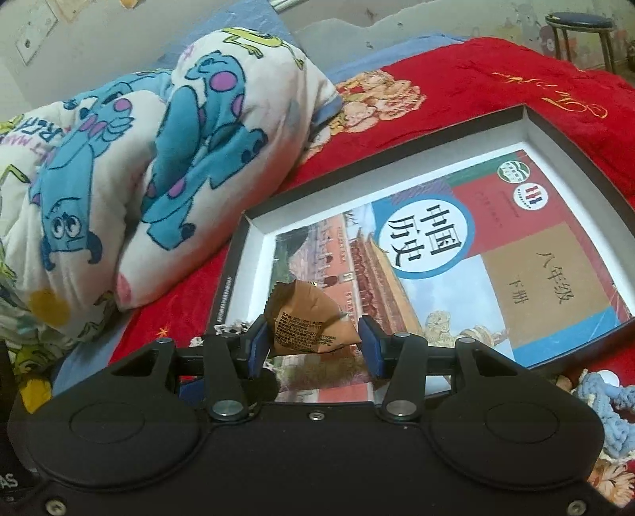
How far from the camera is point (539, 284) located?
0.482 ft

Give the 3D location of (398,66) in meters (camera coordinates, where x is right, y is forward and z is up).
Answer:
(0.176, 0.527, 0.389)

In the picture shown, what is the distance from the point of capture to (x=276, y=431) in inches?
1.96

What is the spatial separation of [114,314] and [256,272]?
357 mm

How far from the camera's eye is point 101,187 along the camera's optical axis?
1.034 ft

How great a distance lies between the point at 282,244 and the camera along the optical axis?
1.004ft

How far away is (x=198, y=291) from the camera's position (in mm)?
343

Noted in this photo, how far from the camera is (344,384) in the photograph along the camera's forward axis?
17.8cm

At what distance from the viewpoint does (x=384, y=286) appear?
0.21 metres

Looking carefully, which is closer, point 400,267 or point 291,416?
point 291,416

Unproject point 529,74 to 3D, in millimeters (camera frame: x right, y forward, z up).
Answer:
(321, 297, 263)

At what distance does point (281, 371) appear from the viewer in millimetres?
208

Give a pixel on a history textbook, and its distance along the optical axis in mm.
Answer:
(516, 254), 169 mm

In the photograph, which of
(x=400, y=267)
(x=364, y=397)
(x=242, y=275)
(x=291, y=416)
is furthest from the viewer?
(x=242, y=275)

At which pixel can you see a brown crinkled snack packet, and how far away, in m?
[310, 322], 0.134 m

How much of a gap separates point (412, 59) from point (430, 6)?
0.61 m

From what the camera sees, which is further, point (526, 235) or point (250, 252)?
point (250, 252)

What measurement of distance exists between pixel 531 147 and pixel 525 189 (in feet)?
0.20

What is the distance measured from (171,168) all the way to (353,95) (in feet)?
1.25
